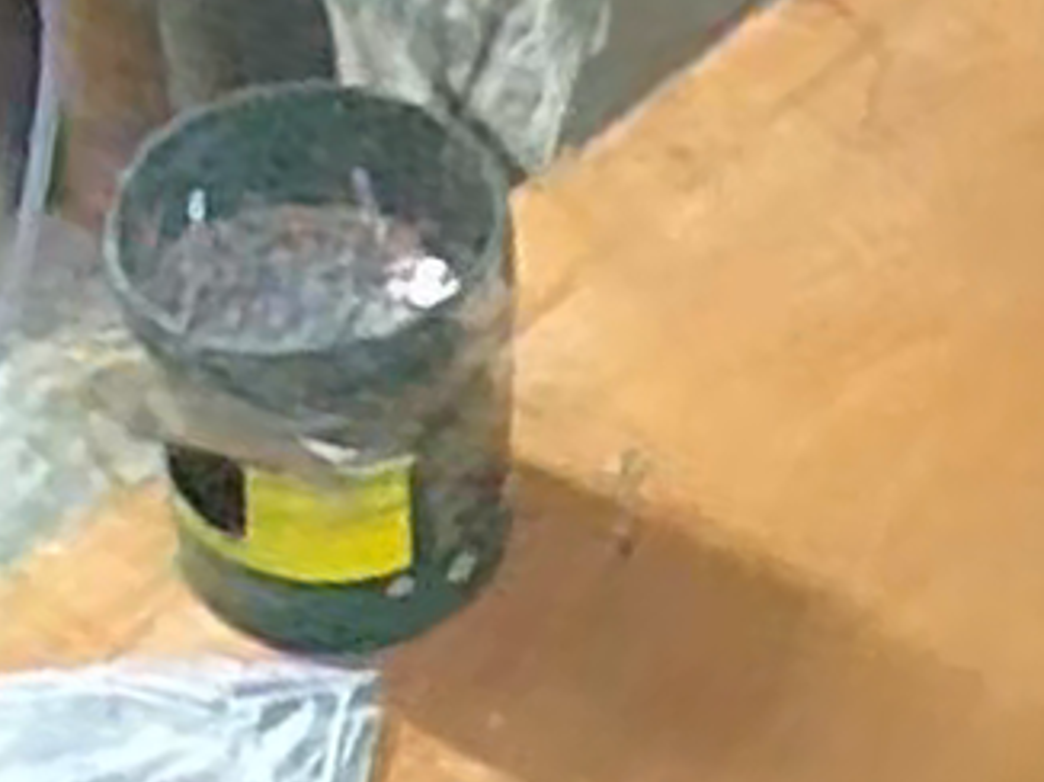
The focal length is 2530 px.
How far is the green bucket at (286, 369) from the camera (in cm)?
75.5
